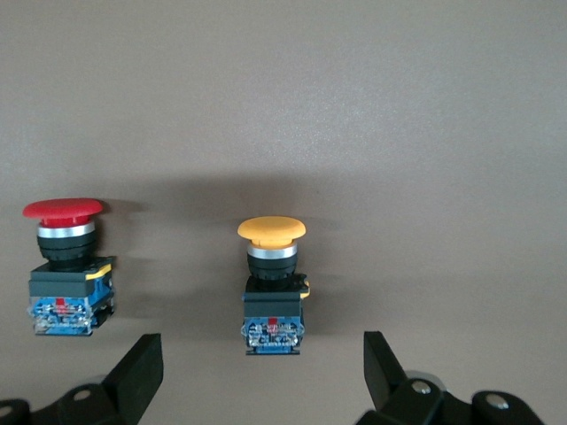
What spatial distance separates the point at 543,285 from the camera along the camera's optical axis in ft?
0.735

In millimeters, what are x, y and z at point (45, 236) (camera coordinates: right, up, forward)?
(-135, -13, 191)

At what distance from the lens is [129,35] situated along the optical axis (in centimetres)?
20.0

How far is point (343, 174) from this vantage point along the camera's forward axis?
213mm

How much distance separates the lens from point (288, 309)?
0.647 feet

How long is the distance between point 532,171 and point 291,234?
0.514 feet

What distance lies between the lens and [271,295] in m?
0.197

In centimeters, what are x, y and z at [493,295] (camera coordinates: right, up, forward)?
(13.8, -5.4, 22.5)

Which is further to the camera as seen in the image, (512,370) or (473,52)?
(512,370)

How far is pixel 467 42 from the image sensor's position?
0.659 feet

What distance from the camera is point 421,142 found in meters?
0.210

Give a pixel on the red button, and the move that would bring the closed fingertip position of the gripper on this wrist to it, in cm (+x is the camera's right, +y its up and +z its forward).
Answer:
[66, 266], offset (-11.7, 2.9, 3.5)

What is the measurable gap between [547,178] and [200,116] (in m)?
0.219

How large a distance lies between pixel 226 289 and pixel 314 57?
6.10 inches

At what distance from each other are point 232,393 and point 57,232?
0.502ft

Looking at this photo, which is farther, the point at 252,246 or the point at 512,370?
the point at 512,370

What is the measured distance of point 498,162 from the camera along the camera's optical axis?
212mm
